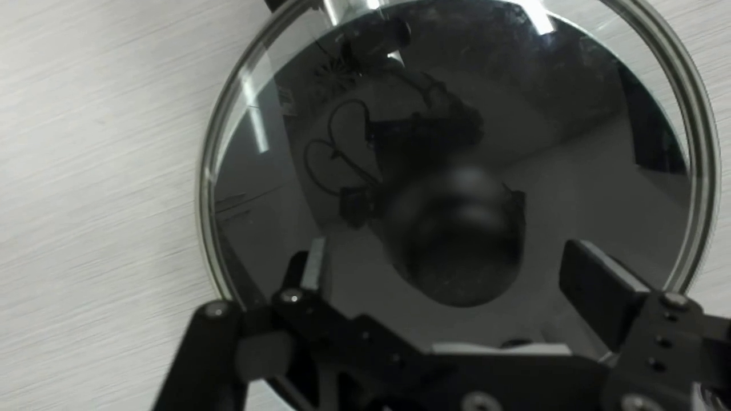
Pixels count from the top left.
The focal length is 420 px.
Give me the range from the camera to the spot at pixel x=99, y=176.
0.340 meters

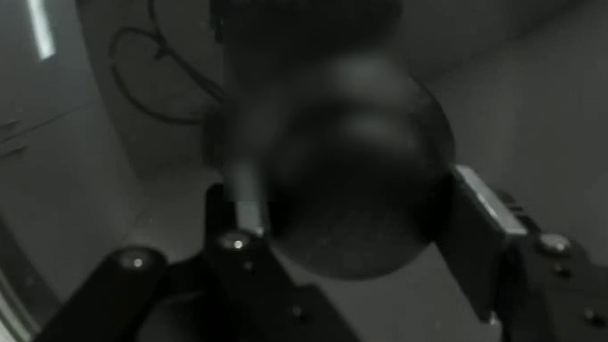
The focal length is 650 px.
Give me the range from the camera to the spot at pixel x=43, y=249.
0.221 meters

